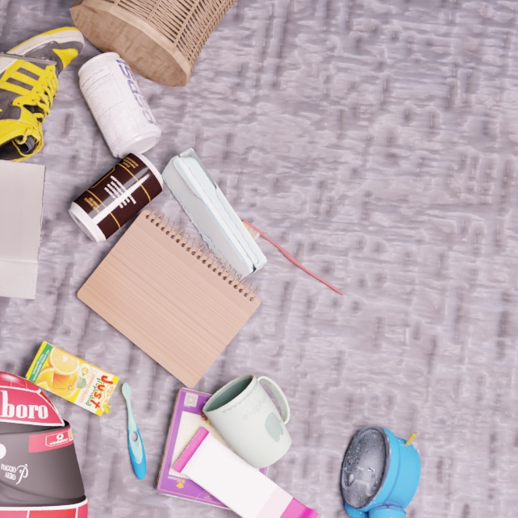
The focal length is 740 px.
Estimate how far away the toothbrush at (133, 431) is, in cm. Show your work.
Edge pixels: (125, 382), (141, 479)
Actual span across the view ~ 13.7 cm
Span in the image = sqrt((141 - 125)**2 + (479 - 382)**2) = 98 px
Distance = focal length * actual span / span in the image = 740 * 13.7 / 98 = 103.4 cm
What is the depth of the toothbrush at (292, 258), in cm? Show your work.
Edge pixels: (242, 220), (340, 294)
Actual span across the view ~ 18.0 cm
Span in the image = sqrt((340 - 242)**2 + (294 - 220)**2) = 123 px
Distance = focal length * actual span / span in the image = 740 * 18.0 / 123 = 108.3 cm
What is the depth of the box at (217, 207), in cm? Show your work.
Edge pixels: (172, 157), (251, 273)
Actual span across the view ~ 20.1 cm
Span in the image = sqrt((251 - 172)**2 + (273 - 157)**2) = 140 px
Distance = focal length * actual span / span in the image = 740 * 20.1 / 140 = 106.2 cm
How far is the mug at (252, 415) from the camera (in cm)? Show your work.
Edge pixels: (226, 383), (283, 456)
Actual span across the view ~ 12.2 cm
Span in the image = sqrt((283 - 226)**2 + (456 - 383)**2) = 93 px
Distance = focal length * actual span / span in the image = 740 * 12.2 / 93 = 97.1 cm
